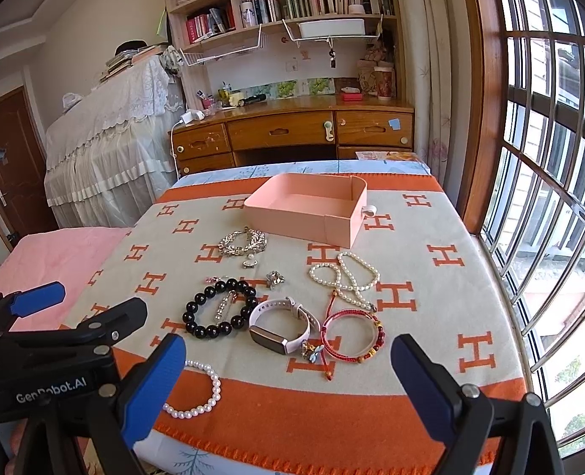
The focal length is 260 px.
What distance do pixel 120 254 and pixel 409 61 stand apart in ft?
3.95

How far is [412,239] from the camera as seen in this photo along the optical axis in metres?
0.35

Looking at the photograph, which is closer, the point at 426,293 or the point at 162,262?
the point at 426,293

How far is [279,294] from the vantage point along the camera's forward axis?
1.009ft

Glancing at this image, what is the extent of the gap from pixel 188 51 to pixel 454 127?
1421 millimetres

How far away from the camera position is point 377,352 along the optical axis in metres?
0.23

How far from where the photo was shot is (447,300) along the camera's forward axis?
0.853 feet

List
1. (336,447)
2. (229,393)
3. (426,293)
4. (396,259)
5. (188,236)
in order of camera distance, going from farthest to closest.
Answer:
(188,236) > (396,259) > (426,293) > (229,393) > (336,447)

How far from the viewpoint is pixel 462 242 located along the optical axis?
0.33 metres

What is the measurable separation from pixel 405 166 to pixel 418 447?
1.895ft

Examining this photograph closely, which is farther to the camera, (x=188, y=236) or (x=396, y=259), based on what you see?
(x=188, y=236)

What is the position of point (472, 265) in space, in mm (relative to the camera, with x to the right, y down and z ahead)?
(250, 32, 294)

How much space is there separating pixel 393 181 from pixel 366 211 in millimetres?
183

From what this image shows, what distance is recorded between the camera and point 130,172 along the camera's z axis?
4.070 ft

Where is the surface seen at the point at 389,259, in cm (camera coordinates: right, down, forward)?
(13.0, 2.7, 32.9)

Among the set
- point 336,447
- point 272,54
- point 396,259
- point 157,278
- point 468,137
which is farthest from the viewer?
point 272,54

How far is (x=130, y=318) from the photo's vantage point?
4.78 inches

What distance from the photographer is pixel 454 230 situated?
0.36m

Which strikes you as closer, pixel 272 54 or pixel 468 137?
pixel 468 137

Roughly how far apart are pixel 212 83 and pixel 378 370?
1.80m

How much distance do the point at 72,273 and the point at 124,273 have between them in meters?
0.53

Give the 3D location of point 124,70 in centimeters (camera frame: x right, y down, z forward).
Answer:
(-102.2, -107.7, 110.8)

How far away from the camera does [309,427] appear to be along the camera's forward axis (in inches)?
7.01
